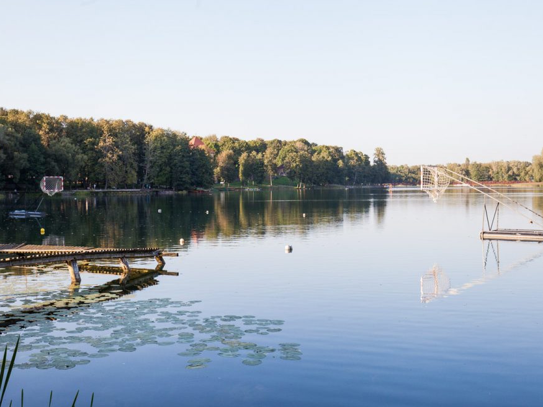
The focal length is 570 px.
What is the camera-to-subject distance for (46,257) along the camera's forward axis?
24.8 meters

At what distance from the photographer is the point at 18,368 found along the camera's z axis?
13995 mm

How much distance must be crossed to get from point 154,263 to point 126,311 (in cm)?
1251

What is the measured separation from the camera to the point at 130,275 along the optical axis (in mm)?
28503

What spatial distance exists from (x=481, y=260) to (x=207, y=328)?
23003 mm

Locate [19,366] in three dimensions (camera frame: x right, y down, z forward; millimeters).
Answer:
(-6238, 4049, 14019)

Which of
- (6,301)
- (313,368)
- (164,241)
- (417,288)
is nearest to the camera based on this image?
(313,368)

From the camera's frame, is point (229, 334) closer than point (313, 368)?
No

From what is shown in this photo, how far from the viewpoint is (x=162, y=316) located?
1958cm

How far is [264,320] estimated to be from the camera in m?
19.4

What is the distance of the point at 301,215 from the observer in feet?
244

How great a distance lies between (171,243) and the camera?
42.6 meters

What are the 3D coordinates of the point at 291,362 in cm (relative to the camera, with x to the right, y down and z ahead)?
(53, 413, 1486)

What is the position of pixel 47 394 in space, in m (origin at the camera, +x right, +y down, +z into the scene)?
(-4.94, 4.22, 12.50)

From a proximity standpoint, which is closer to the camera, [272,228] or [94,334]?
[94,334]

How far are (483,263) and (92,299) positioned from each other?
75.0 feet

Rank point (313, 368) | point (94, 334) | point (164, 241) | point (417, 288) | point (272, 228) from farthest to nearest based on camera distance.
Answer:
point (272, 228), point (164, 241), point (417, 288), point (94, 334), point (313, 368)

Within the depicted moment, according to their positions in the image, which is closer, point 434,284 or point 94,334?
point 94,334

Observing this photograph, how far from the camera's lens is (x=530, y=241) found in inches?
1803

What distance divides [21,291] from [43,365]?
10847 millimetres

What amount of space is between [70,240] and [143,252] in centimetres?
1637

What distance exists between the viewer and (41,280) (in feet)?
87.5

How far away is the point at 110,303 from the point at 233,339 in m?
7.30
